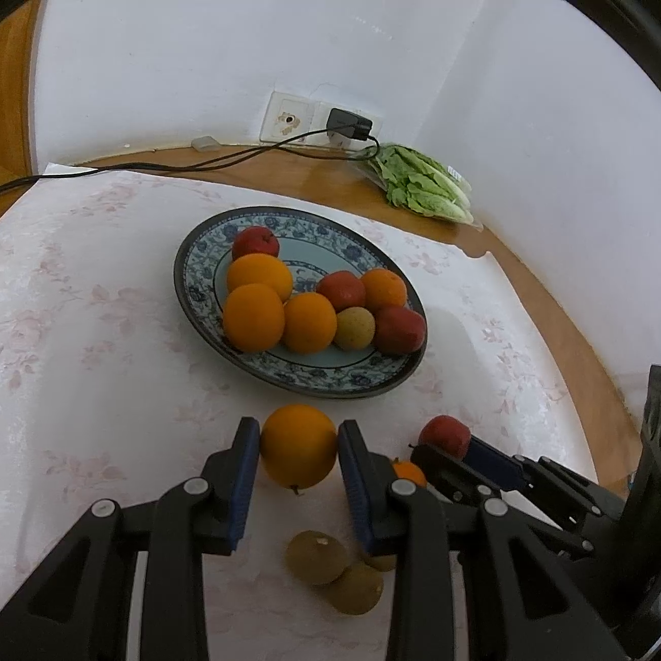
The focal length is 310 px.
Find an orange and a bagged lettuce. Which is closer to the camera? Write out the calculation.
Orange: at (253, 320), depth ~ 14.6 cm
Bagged lettuce: at (414, 180), depth ~ 39.2 cm
Depths: 14.6 < 39.2
Answer: orange
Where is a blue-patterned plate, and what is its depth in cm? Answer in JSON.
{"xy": [315, 246], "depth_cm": 24.9}
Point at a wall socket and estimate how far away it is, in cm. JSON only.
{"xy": [290, 115], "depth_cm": 39.0}
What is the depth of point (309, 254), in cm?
24.1
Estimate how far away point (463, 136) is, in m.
0.495
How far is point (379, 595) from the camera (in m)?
0.098
